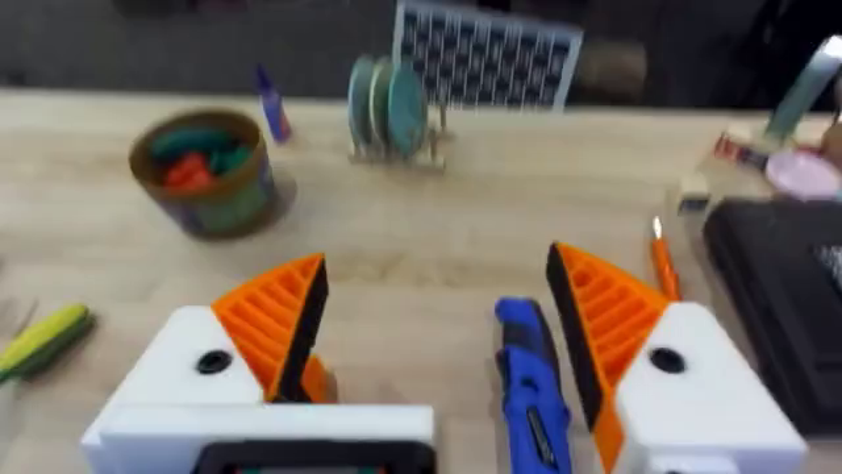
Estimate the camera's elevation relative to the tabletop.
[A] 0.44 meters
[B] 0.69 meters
[A]
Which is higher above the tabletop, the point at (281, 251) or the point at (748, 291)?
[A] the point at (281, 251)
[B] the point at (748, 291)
[B]
